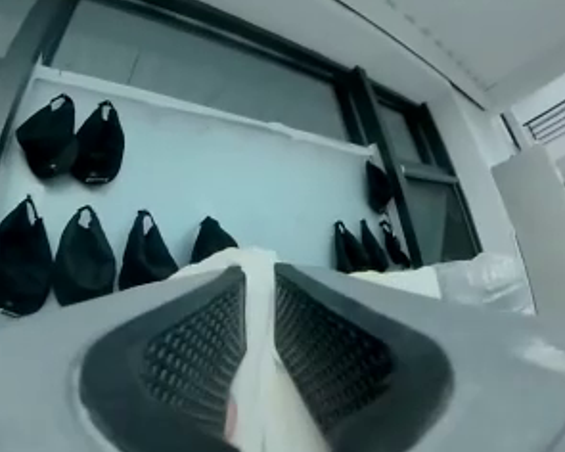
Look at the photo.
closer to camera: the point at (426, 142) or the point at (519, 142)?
point at (426, 142)
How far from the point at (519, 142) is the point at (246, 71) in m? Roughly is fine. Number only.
7.5
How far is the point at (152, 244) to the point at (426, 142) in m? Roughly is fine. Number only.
2.3
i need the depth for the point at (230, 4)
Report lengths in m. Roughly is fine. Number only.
1.1
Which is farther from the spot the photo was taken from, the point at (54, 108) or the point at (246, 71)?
point at (246, 71)
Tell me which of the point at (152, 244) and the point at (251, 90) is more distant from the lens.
point at (251, 90)
